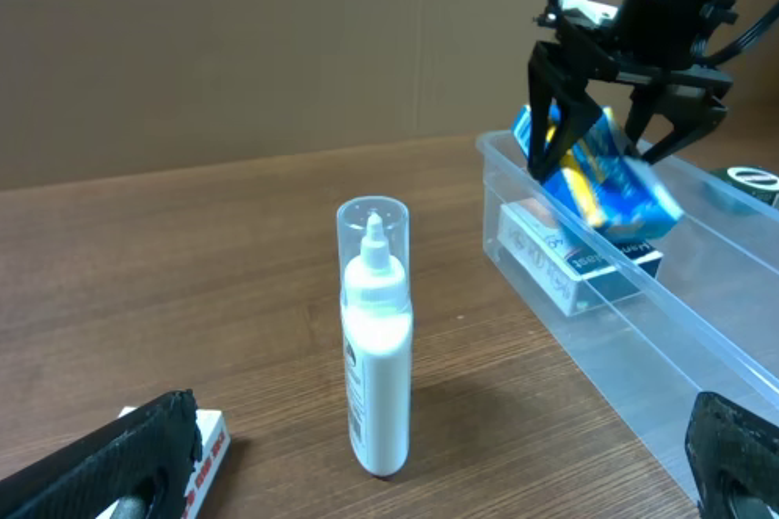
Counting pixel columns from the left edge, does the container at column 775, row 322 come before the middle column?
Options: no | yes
no
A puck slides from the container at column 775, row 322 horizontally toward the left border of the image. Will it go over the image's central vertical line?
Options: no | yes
yes
